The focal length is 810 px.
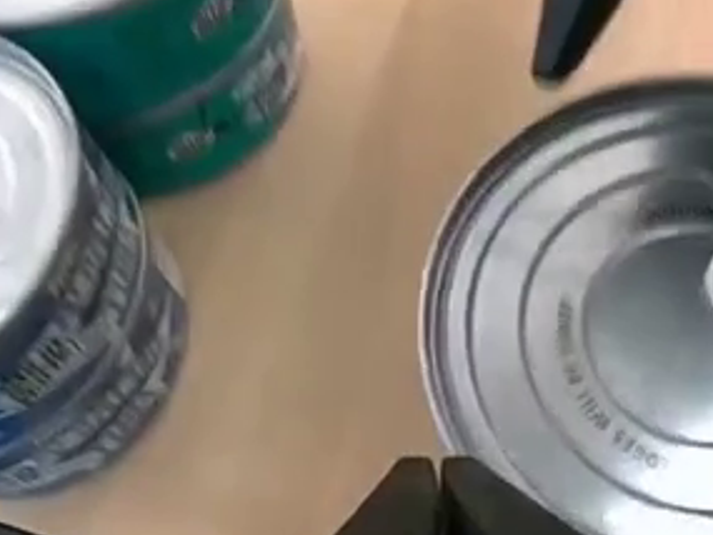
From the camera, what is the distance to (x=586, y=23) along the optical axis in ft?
0.49

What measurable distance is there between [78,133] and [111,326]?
0.125ft

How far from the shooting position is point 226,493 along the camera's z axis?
184 mm

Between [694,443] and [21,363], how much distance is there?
11.5 cm

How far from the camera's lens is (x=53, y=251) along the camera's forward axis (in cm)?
14.6

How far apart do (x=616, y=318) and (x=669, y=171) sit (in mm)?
26

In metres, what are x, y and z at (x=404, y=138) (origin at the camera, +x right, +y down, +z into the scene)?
(0.013, -0.034, 0.224)

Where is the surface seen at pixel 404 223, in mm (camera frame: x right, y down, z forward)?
(12, -11, 211)

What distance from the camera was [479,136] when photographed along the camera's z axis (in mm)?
220

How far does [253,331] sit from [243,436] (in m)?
0.03

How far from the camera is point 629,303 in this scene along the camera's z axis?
0.401ft

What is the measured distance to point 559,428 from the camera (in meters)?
0.12

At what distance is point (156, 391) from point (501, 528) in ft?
0.41

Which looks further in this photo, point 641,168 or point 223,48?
point 223,48

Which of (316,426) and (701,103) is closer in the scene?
(701,103)

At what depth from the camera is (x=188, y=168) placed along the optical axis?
0.714 ft

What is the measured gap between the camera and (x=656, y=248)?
0.411 feet

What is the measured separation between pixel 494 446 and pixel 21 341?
0.09 metres

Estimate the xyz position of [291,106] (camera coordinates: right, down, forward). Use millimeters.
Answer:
(-18, -44, 232)

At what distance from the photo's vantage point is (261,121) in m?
0.22

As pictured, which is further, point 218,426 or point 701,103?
point 218,426
